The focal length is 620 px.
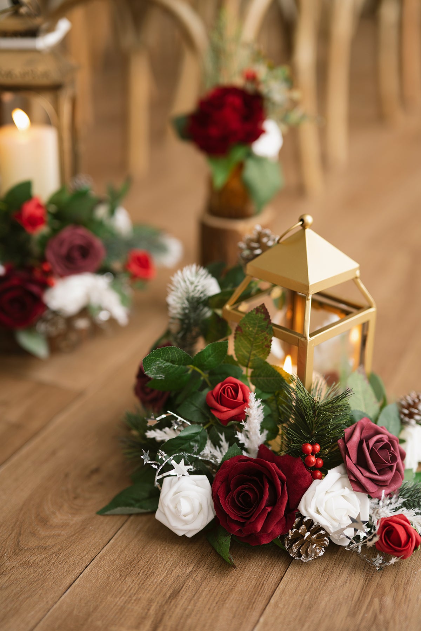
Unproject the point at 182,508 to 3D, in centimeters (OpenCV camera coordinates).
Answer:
(-3, 24, 76)

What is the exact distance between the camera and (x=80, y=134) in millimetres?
1368

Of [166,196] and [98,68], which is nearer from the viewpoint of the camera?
[166,196]

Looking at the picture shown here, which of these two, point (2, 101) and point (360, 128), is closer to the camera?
point (2, 101)

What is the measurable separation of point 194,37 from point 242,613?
1.28 m

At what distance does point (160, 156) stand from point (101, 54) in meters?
1.45

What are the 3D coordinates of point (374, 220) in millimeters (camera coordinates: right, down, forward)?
(500, -289, 1902)

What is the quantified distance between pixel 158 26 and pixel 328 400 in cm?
371

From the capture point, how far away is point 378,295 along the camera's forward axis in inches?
59.0

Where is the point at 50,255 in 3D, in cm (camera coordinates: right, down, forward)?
(-31, -12, 120)

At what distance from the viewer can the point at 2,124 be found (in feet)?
4.96

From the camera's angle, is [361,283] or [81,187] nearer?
[361,283]

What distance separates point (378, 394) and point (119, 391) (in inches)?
19.2

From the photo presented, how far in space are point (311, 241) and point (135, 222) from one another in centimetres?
115

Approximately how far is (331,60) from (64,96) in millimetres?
1271

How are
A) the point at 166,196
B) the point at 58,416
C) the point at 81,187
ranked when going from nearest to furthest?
the point at 58,416
the point at 81,187
the point at 166,196

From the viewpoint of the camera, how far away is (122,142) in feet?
8.20

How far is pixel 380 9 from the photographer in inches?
106

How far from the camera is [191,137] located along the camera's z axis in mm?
1448

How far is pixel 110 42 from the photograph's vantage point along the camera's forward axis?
385cm

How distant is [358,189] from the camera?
2.12 metres

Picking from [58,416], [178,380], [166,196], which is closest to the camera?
[178,380]

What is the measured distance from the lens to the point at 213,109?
1361 mm
